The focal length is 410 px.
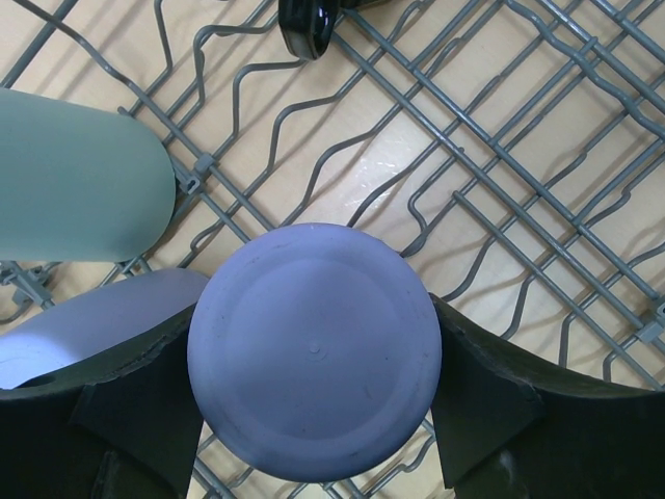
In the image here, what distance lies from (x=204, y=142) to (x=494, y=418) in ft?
0.721

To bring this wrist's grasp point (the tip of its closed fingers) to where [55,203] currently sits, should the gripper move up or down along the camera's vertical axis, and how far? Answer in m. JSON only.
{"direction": "up", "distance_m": 0.039}

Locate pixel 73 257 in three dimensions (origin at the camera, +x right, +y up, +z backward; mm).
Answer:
(-129, -2, -201)

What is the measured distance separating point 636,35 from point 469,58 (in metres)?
0.079

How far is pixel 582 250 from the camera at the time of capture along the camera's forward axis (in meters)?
0.215

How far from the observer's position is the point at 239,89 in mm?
225

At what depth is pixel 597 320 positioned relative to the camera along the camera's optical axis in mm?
216

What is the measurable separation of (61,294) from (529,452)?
28.5cm

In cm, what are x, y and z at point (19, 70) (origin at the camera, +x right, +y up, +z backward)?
(-19.9, 11.5, -25.6)

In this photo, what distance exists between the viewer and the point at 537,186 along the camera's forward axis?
0.213 meters

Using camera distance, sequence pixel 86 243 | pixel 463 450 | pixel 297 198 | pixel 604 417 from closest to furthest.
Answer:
pixel 604 417, pixel 463 450, pixel 86 243, pixel 297 198

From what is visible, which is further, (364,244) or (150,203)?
(150,203)

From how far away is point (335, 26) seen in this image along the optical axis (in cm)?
22.5

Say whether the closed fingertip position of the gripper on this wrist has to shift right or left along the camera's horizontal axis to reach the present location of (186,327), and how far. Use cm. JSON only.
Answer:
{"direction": "left", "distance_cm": 3.6}

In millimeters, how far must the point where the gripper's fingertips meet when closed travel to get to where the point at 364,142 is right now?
116

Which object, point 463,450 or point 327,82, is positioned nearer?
point 463,450

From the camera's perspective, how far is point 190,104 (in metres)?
0.242

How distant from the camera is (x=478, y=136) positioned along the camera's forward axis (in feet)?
0.710

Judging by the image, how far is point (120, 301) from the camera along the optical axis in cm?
16.7

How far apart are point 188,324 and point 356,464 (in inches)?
2.31

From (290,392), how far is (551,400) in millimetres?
60

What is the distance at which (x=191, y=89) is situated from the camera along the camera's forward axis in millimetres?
240

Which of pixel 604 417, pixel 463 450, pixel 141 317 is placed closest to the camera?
pixel 604 417

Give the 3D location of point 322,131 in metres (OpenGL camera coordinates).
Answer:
(-0.007, 0.068, -0.233)

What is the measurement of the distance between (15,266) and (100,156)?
0.116 metres

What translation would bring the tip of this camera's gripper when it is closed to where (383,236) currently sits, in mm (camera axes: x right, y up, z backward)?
(33, 28, -82)
